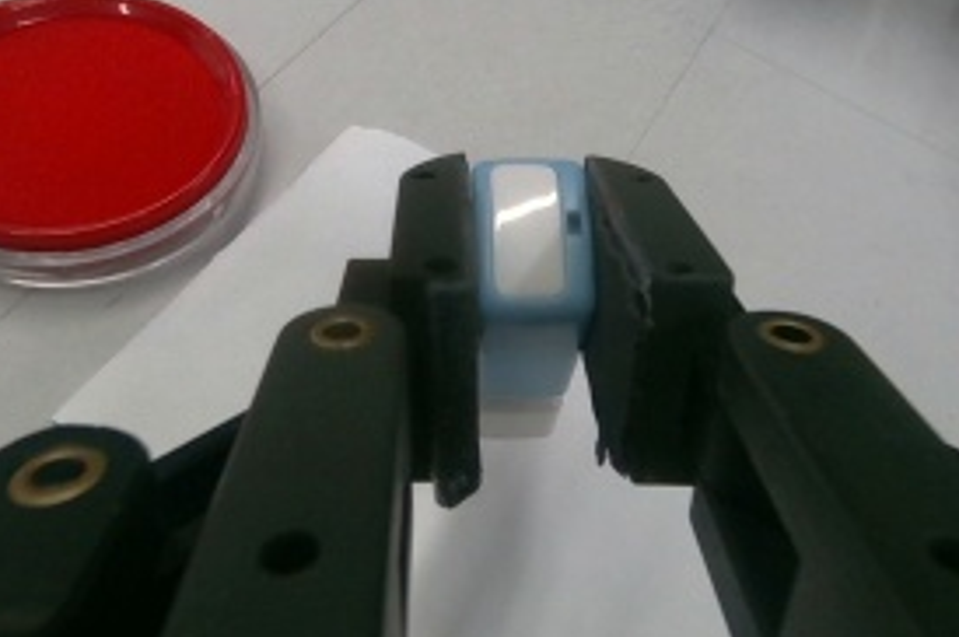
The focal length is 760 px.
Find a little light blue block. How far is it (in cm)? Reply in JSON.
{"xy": [533, 250], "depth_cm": 10.1}
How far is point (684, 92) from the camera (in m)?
0.225
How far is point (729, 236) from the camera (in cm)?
19.6
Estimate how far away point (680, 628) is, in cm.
14.3
